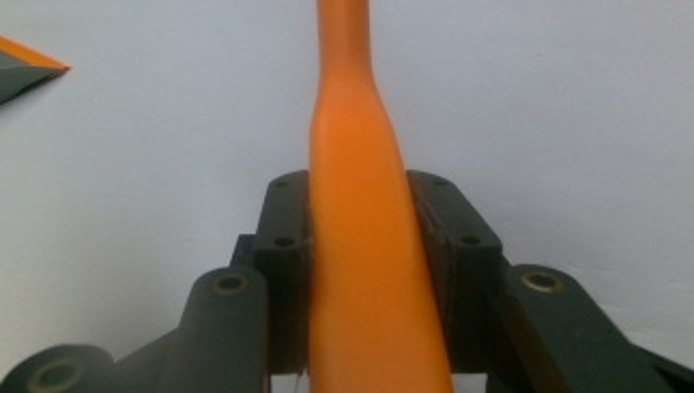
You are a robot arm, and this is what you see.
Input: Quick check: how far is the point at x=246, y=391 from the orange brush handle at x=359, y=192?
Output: Around 5.4 centimetres
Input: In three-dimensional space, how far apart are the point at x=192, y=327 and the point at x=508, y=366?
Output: Around 4.6 centimetres
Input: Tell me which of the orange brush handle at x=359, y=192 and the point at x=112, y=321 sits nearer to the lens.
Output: The orange brush handle at x=359, y=192
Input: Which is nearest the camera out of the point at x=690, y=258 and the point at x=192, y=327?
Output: The point at x=192, y=327
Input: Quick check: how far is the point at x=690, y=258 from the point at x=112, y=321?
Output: Around 19.8 centimetres
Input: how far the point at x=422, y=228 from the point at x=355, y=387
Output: Around 3.4 centimetres
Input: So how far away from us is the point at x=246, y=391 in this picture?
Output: Around 5.1 centimetres
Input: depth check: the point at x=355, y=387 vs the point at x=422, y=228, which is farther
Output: The point at x=422, y=228
